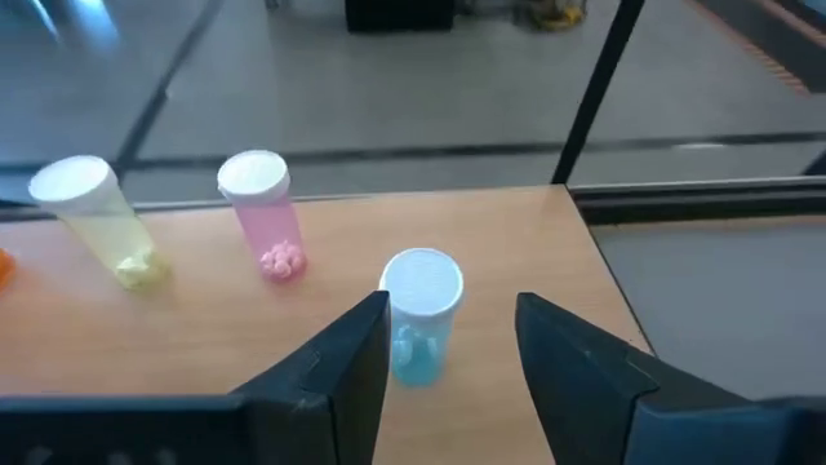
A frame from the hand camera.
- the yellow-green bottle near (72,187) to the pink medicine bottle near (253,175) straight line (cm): 7
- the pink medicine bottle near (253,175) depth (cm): 16
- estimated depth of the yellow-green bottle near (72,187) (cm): 16
